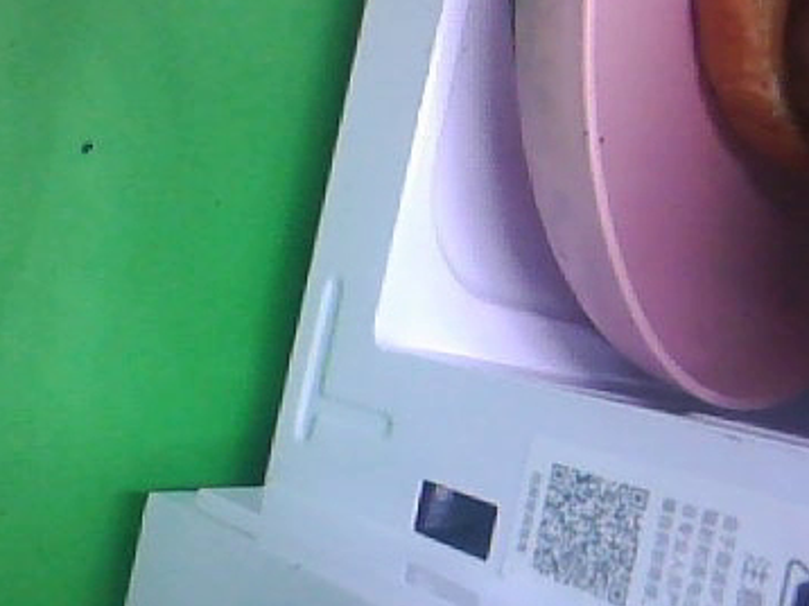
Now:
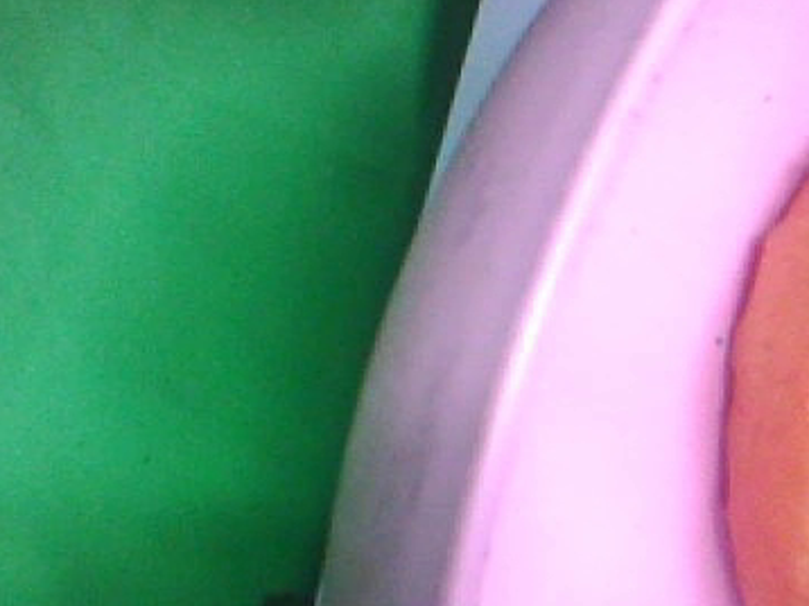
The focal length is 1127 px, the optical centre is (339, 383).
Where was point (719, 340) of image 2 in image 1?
out of view
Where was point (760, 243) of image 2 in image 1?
out of view
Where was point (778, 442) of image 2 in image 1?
out of view
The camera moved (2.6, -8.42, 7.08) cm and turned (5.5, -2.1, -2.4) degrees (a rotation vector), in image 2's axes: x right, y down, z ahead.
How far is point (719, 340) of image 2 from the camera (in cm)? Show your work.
Match in image 1: out of view, so can't triangulate
Depth: about 15.1 cm
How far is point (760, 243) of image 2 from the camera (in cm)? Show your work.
Match in image 1: out of view, so can't triangulate
Depth: about 15.0 cm
